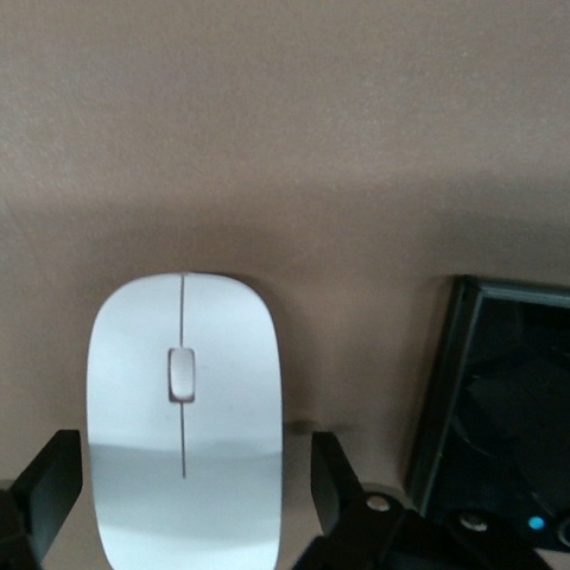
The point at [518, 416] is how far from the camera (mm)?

129

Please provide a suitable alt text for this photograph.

A white computer mouse lies near a black gripper, with a dark, glossy object at the right edge.

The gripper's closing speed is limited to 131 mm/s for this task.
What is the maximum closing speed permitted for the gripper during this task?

The gripper's closing speed is limited to 131 mm/s.

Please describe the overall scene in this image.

A white computer mouse with a scroll wheel rests on a plain brown surface, between the black jaws of a gripper. To the right, partly out of view, is a dark, glossy, angular object with a black border and a small blue spot near its lower edge. The upper part of the scene is empty.

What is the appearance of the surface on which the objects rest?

A plain brown surface

